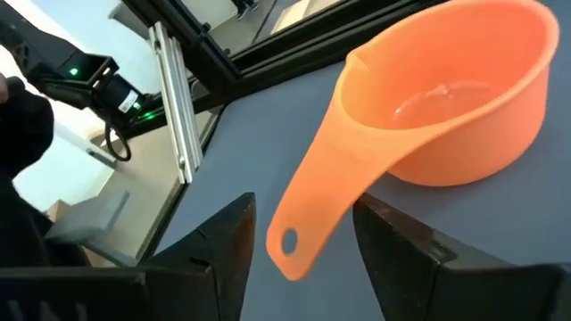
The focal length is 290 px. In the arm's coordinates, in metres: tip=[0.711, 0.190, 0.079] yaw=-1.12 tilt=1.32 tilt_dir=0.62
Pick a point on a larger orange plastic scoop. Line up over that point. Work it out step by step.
Larger orange plastic scoop: at (476, 85)
Spot straight below the gripper: (315, 218)
Offset right in the image: about 0.087 m
Offset up in the image: about 0.068 m
Image right, in the arm's axes = (cos(yaw), sin(yaw)) = (cos(-1.12), sin(-1.12)) = (0.436, -0.900)
Image up, in the arm's axes = (-sin(yaw), cos(yaw)) = (0.900, 0.436)
Move = offset right * image right + offset up * image up = 0.087 * (0.436, -0.900) + 0.068 * (0.900, 0.436) = (0.099, -0.049) m
Goal = tip + move = (0.711, 0.190) + (0.099, -0.049) = (0.810, 0.141) m
Length of the move = sqrt(0.099^2 + (-0.049)^2) = 0.110 m
Already lined up (within 0.02 m)? 0.110 >= 0.02, so no
